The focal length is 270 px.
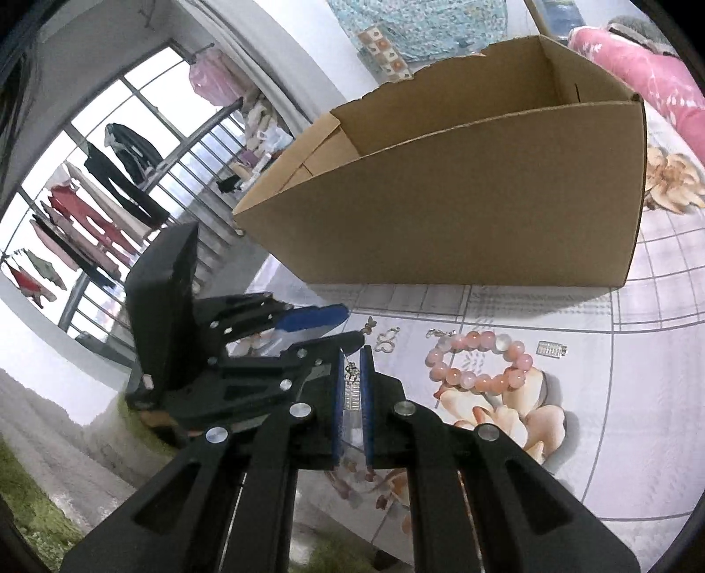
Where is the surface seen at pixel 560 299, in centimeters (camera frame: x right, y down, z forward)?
(12.4, 0.4, 12.4)

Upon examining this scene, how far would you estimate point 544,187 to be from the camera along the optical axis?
8.4 cm

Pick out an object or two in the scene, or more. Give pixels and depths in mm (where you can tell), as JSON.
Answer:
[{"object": "floral table", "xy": [661, 397]}, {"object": "open cardboard box", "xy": [462, 221], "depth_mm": 124}]

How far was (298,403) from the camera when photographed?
0.081 m

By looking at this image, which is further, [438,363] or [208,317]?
[208,317]

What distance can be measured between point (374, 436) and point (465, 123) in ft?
1.053

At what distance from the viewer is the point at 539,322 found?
0.127 m

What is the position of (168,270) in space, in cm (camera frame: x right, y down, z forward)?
(-7.9, -1.0, 10.0)

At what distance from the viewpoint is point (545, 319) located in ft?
0.412

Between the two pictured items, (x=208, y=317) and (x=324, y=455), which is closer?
(x=324, y=455)

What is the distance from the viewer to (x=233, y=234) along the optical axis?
2408 millimetres

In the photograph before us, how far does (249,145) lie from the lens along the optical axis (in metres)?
1.805

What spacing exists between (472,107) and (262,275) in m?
0.353

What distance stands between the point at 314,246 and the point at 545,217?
6.54 inches

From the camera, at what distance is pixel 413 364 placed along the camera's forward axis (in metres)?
0.166

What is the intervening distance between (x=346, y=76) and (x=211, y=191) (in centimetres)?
160.8

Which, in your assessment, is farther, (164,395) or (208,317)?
(208,317)

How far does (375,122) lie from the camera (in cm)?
30.0
